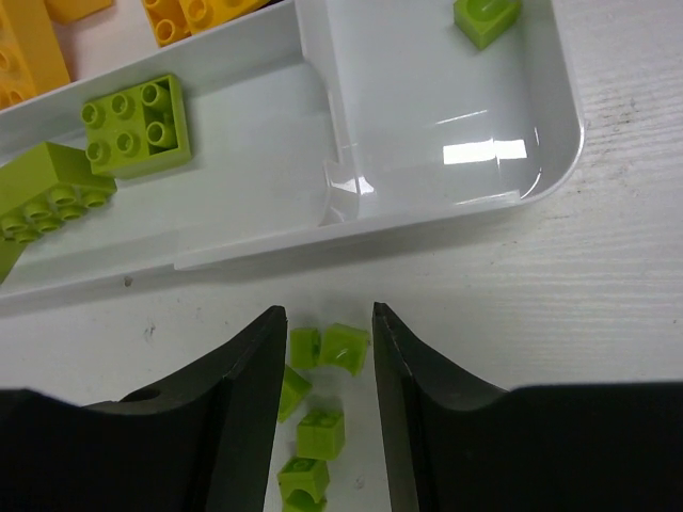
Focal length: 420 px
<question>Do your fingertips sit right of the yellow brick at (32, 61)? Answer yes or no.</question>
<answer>Yes</answer>
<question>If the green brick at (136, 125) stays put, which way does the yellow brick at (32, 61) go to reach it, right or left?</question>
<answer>Right</answer>
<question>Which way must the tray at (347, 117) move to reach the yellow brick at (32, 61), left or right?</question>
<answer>Left</answer>
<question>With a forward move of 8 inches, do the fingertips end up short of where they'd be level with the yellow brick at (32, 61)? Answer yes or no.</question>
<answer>No</answer>
